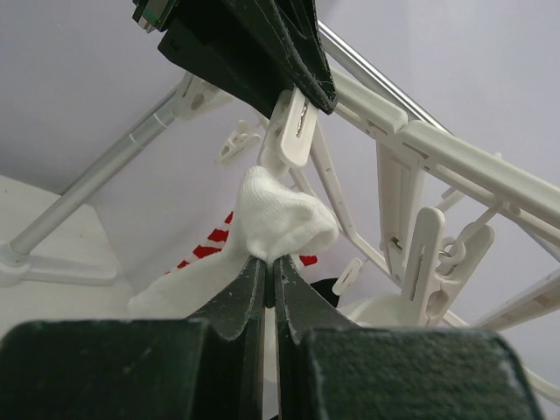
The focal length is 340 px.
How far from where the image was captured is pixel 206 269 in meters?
0.151

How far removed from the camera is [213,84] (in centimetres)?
16.7

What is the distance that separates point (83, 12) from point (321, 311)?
63.1cm

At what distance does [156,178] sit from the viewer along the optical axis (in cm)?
71.5

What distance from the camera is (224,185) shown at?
66.2 cm

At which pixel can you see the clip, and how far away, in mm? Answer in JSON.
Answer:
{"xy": [298, 128], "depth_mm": 149}

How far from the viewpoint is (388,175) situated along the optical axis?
17.5 centimetres

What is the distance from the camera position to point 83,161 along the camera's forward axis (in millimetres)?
712

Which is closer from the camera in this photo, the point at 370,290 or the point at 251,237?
the point at 251,237

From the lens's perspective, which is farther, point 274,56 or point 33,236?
point 33,236

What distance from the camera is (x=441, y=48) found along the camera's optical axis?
58.6cm

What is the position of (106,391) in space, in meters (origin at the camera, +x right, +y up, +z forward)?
(-0.015, -0.016, 0.030)

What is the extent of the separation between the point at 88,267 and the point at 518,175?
0.606m

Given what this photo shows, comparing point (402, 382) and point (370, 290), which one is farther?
point (370, 290)

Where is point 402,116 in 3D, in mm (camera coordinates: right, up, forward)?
(55, 44, 155)

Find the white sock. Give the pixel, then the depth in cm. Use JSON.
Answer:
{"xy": [283, 219], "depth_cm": 12.6}

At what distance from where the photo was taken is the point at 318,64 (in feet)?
0.527

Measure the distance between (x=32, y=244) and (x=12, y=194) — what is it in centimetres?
19.0

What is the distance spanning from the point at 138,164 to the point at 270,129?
0.661m
